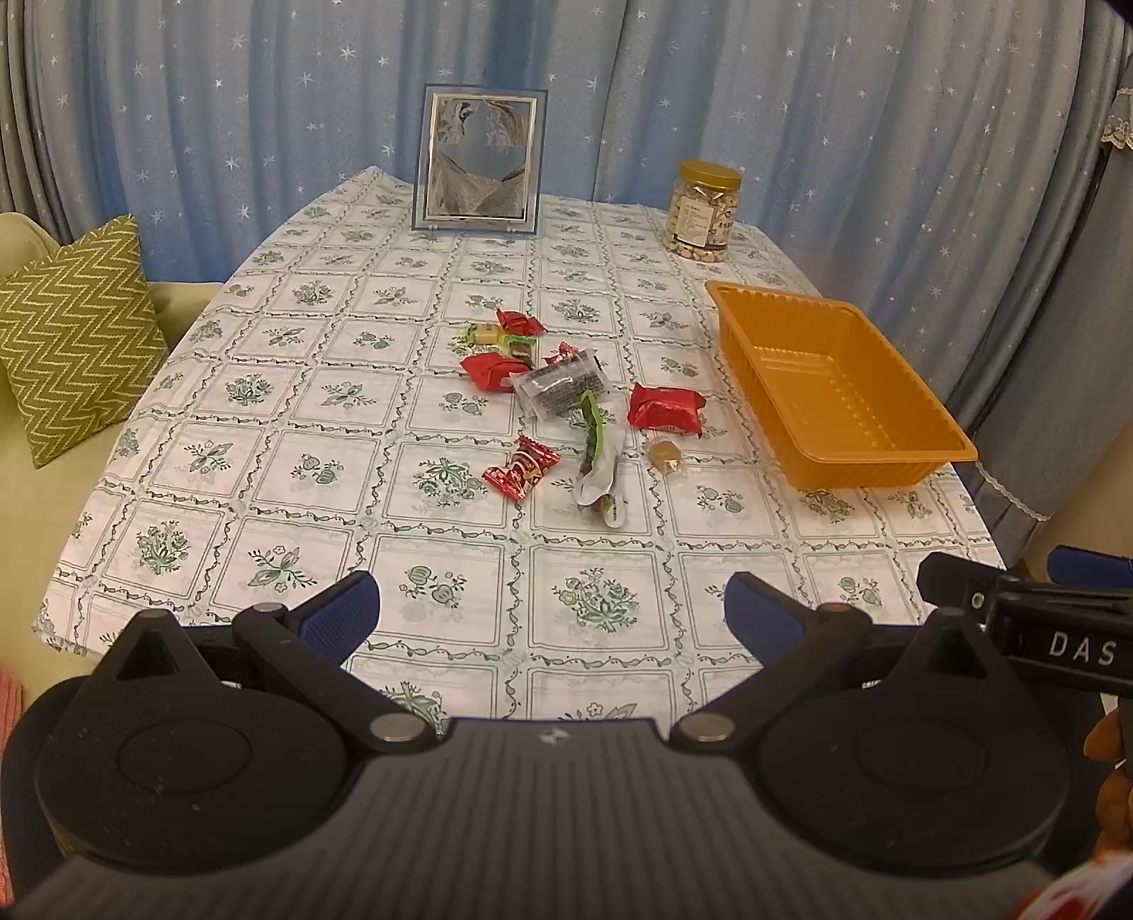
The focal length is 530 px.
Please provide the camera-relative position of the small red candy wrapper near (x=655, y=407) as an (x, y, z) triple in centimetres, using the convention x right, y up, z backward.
(8.4, 3.3, -42.6)
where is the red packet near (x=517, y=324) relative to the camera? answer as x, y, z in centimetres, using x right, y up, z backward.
(-3.5, 12.2, -51.4)
